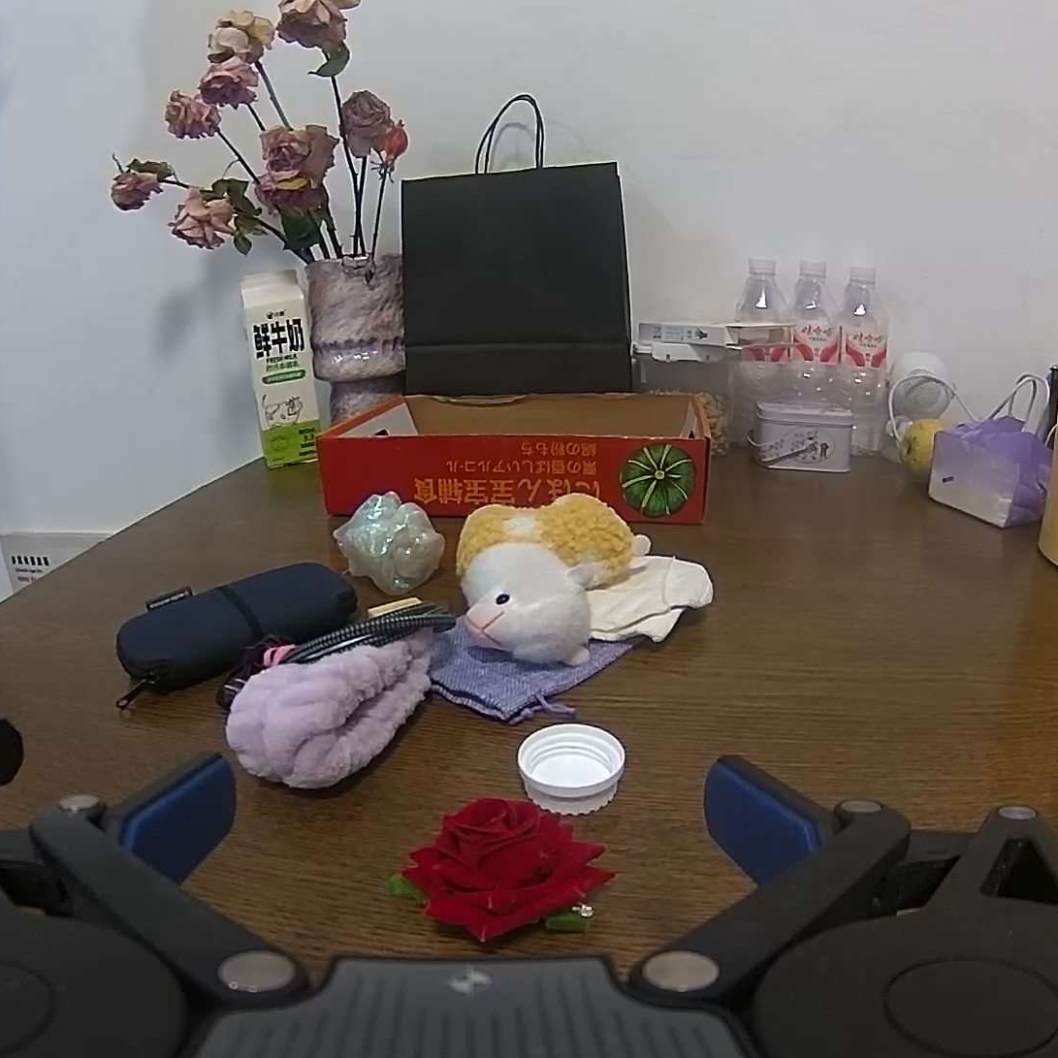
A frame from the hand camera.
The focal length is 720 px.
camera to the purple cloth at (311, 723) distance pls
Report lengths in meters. 0.264
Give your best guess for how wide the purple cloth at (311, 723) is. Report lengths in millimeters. 47
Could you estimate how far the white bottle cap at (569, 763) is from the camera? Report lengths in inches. 10.6
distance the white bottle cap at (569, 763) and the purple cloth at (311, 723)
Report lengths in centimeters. 9.9
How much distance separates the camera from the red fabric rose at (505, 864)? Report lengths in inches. 8.0
